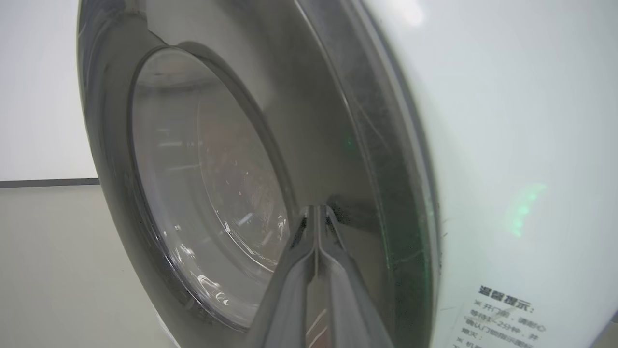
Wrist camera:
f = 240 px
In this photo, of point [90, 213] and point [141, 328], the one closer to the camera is point [141, 328].
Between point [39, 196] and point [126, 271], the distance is 69.6 centimeters.
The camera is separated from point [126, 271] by 78.6 centimeters.
